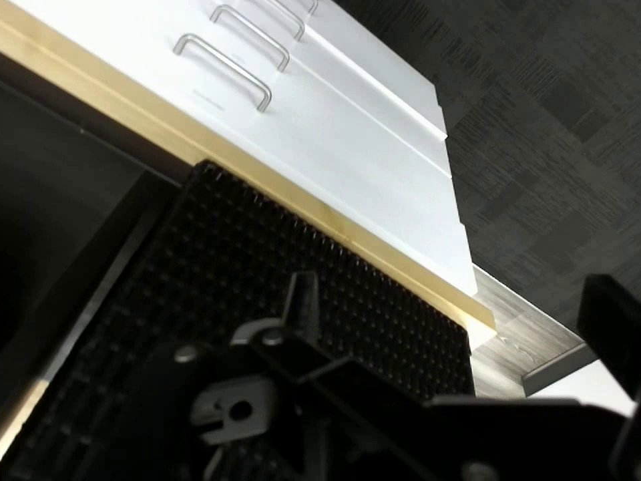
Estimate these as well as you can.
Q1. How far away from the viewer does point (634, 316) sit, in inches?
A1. 4.9 in.

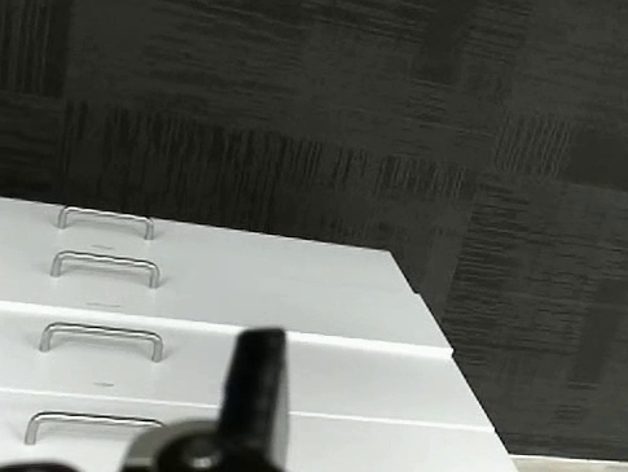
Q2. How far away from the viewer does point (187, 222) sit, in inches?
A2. 49.7 in.

